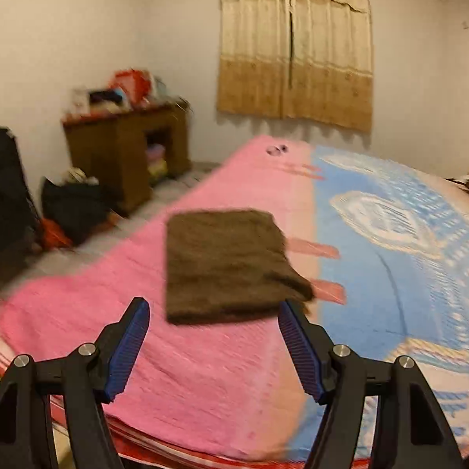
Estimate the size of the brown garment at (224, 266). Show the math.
Real size ~ 18.3 cm
Endpoints: (166, 268), (289, 265)
Size in pixels = sqrt((289 - 166)**2 + (268 - 265)**2) = 123 px
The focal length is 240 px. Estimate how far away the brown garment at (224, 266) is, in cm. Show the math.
Distance from the camera = focal length * real size / size in pixels = 240 * 18.3 / 123 = 35.7 cm
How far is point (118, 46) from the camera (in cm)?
162.5
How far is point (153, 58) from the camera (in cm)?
199.3
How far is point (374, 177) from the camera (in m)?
0.84
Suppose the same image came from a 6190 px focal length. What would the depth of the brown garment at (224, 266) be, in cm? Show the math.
Distance from the camera = focal length * real size / size in pixels = 6190 * 18.3 / 123 = 921.0 cm
